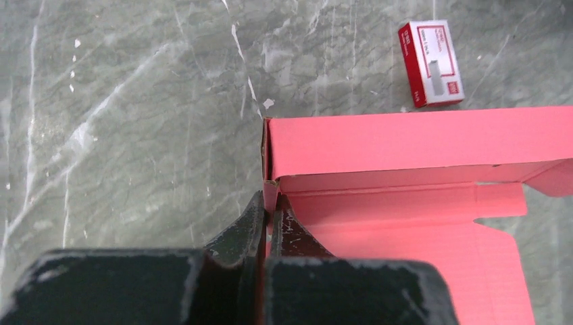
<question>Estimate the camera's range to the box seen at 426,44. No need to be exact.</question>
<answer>9 in</answer>
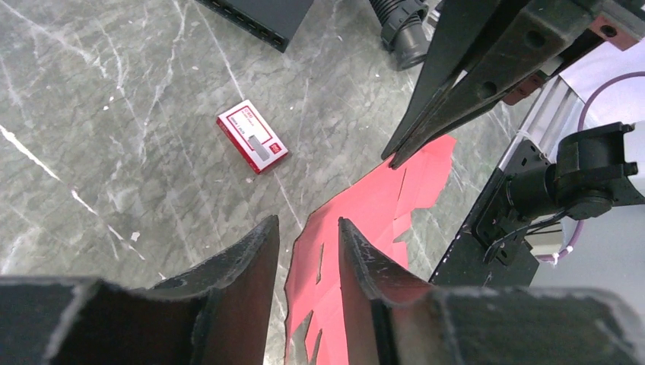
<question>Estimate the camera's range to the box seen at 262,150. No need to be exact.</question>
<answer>13 in</answer>
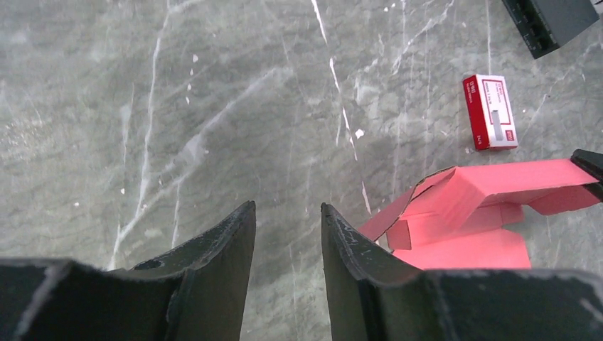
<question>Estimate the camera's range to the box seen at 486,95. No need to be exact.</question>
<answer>11 in</answer>
